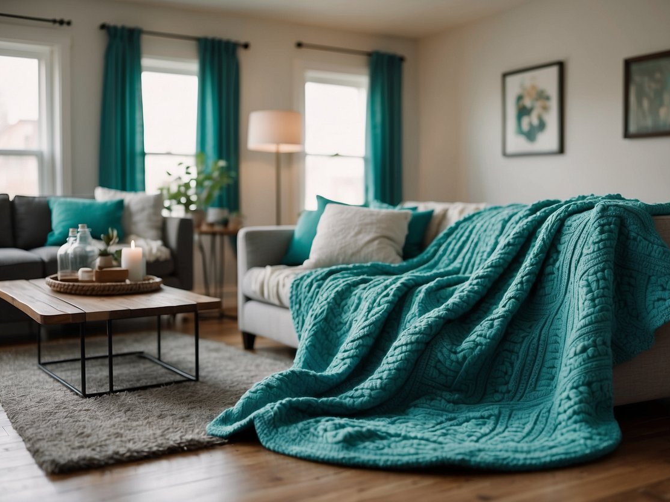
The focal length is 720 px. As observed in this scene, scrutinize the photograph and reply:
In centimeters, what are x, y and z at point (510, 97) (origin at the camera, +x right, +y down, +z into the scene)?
(137, -120, 559)

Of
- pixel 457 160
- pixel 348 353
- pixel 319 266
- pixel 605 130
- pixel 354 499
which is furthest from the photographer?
pixel 457 160

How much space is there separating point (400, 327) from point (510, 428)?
60 centimetres

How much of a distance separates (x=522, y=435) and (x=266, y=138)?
11.4 ft

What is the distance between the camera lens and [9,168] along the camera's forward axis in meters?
5.04

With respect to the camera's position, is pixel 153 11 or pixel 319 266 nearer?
pixel 319 266

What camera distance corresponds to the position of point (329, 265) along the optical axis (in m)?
3.51

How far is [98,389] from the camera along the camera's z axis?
2.85 m

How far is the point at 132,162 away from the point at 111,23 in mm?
1019

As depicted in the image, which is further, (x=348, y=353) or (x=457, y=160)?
(x=457, y=160)

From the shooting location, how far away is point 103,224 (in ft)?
14.8

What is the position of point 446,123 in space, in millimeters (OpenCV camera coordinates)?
(977, -1117, 6284)

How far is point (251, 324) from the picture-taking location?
371 cm

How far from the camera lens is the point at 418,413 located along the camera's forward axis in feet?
7.34

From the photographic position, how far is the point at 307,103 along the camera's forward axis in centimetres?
612

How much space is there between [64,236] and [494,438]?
3.23m

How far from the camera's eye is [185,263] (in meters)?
4.45

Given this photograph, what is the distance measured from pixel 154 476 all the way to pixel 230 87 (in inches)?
163

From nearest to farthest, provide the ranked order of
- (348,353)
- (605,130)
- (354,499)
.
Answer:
(354,499) → (348,353) → (605,130)

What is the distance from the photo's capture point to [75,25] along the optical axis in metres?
5.08

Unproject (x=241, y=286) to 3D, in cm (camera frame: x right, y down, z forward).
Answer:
(-50, 19, 383)

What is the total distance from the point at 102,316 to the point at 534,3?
13.7 ft

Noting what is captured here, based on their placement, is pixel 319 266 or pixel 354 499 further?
pixel 319 266
